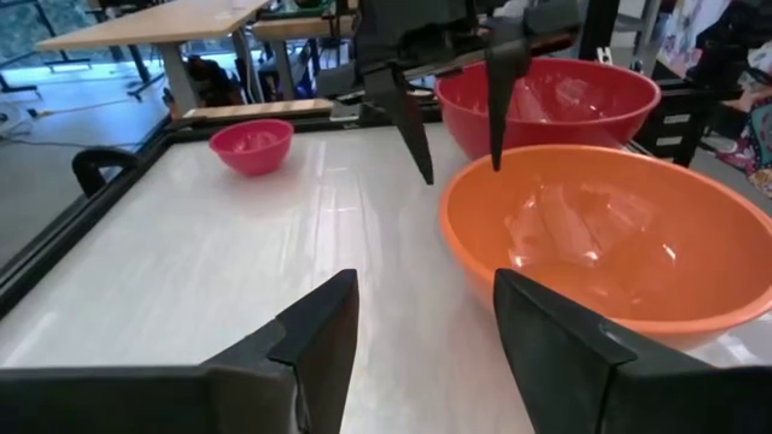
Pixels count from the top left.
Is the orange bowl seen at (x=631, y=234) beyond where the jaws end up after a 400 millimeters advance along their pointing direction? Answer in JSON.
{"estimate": false}
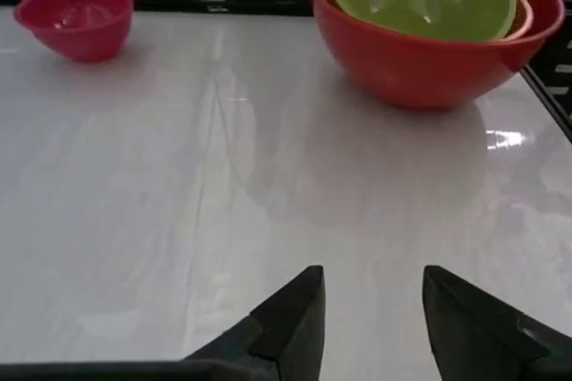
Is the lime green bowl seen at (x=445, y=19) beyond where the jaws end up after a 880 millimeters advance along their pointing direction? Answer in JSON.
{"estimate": false}
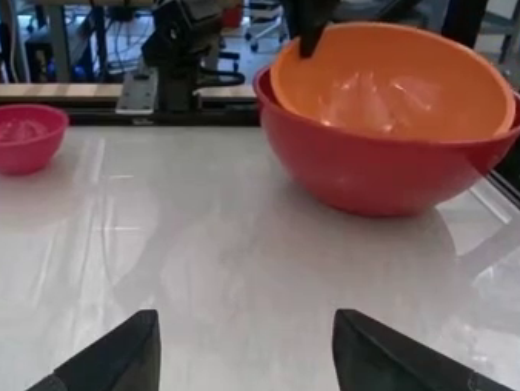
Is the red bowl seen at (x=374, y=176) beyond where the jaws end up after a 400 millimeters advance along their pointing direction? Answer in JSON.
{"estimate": false}
